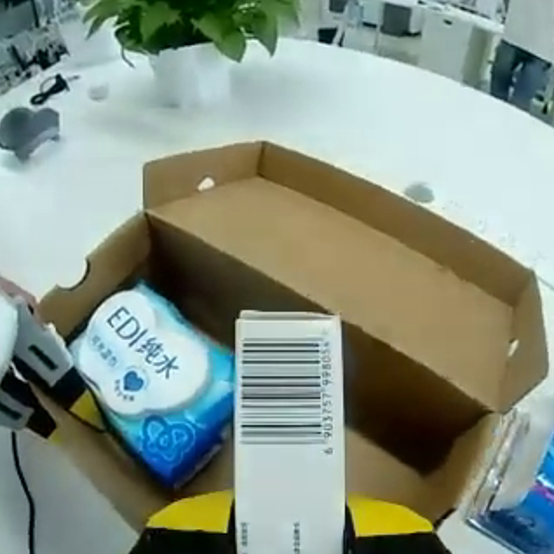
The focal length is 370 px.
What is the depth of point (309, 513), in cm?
8.8
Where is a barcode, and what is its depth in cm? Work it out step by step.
Location: (283, 385)
Endpoints: (283, 338), (283, 443)
Apparent span = 443 - 338 = 105 px
Physical span: about 2.9 cm
Depth = focal length * physical span / apparent span = 370 * 2.9 / 105 = 10.2 cm
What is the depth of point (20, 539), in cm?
21.1
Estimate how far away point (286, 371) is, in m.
0.101
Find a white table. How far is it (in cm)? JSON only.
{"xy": [478, 131], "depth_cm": 52.4}
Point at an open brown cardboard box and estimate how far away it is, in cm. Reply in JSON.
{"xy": [392, 281], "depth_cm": 25.6}
